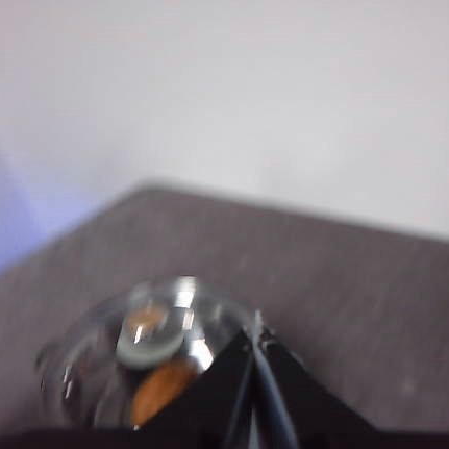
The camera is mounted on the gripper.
tool tip to the potato at 161,389, in tool frame
Round it. Answer: Left 10 centimetres, then down 25 centimetres, then forward 30 centimetres.
